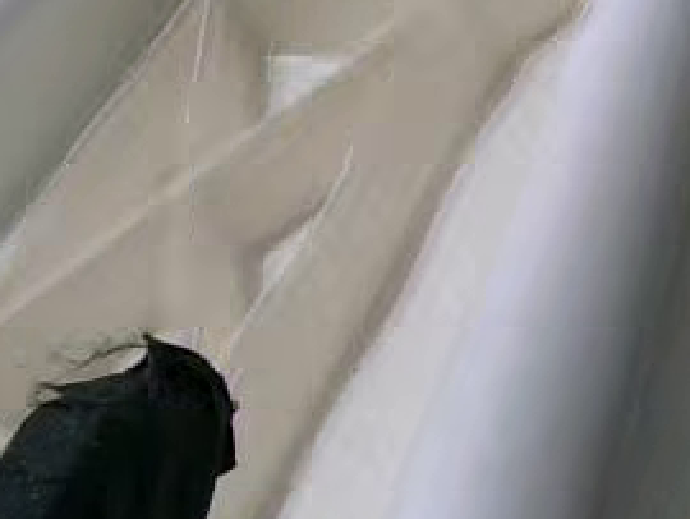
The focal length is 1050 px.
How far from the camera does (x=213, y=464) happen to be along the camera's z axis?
10.2 cm

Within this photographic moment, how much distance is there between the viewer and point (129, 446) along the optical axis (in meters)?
0.08

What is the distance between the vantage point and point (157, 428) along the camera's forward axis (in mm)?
89

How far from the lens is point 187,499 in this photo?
9.4 cm
